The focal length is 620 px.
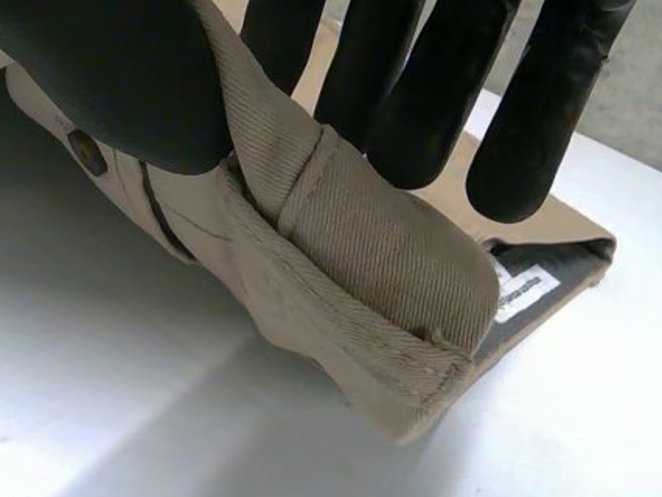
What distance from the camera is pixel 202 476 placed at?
7.68 inches

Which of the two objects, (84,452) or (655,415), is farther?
(655,415)

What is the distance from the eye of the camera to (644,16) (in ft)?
1.90

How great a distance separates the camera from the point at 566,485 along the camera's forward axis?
0.23 meters

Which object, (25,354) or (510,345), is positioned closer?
(25,354)

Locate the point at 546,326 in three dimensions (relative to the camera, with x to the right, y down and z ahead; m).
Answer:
(0.107, 0.039, 0.310)

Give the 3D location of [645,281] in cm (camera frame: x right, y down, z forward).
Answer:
(19.8, 2.1, 39.0)

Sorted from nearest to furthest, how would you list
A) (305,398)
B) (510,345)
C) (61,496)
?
1. (61,496)
2. (305,398)
3. (510,345)

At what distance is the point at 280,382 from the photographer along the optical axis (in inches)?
9.09

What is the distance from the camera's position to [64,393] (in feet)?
0.66

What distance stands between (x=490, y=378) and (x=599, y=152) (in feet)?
1.39

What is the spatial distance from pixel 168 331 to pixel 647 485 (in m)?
0.19

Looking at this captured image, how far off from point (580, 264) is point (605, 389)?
0.337 feet

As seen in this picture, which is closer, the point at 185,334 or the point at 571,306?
the point at 185,334

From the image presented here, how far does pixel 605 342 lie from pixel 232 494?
210 mm

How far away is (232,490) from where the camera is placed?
195mm

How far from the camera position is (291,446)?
8.40 inches

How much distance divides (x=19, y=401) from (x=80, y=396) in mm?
18

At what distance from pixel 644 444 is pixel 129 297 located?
218 mm

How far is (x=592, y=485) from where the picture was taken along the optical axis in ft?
0.77

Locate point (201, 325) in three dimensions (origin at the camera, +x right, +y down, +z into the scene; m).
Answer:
(-0.051, 0.030, 0.242)

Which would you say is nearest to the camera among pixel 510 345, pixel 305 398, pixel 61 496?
pixel 61 496

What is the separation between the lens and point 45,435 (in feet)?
0.62
